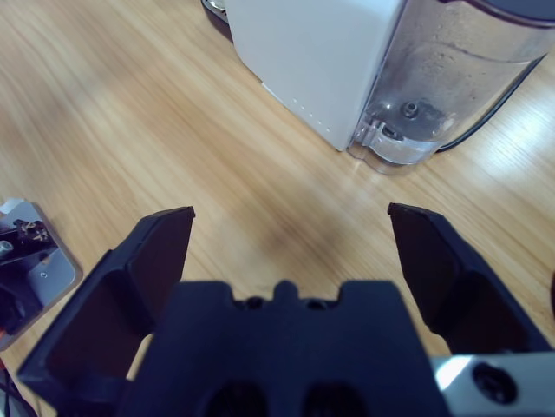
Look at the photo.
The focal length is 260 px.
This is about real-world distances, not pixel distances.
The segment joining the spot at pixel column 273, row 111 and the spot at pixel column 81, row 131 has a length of 21.6 cm.
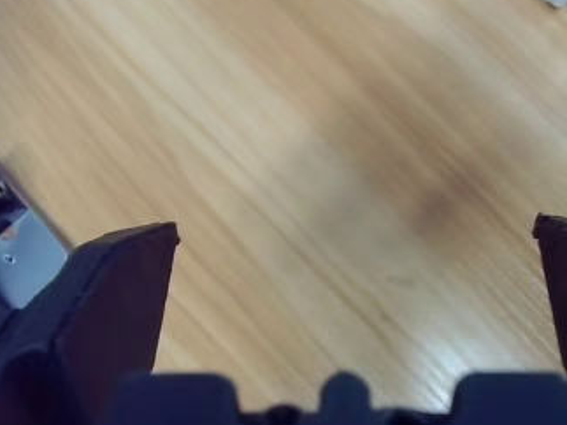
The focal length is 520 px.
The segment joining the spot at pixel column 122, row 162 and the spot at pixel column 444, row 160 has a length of 17.2 cm.
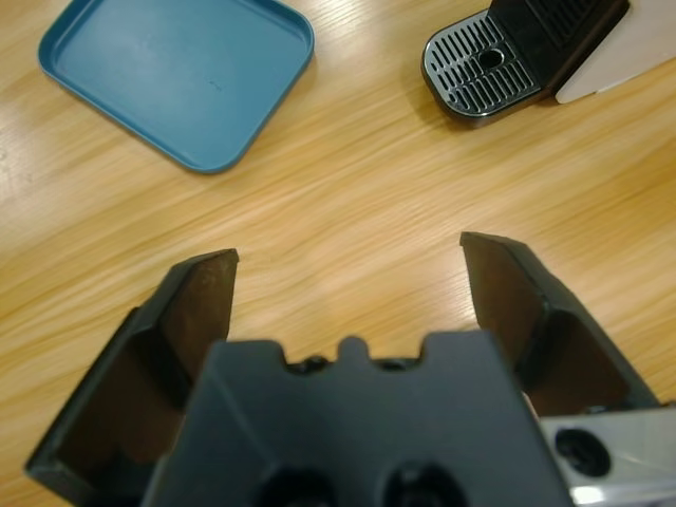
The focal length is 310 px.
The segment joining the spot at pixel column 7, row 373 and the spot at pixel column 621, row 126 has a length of 56.8 cm.
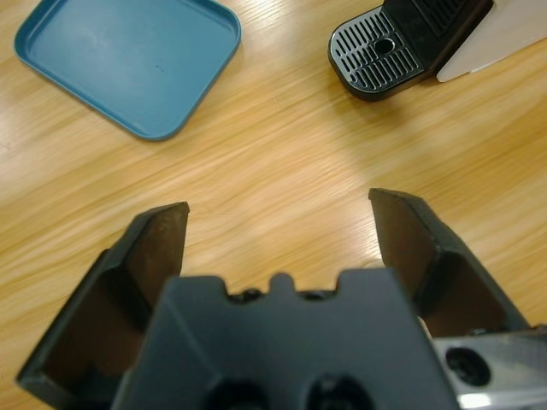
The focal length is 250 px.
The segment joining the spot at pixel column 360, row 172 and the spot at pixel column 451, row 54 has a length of 12.9 cm.
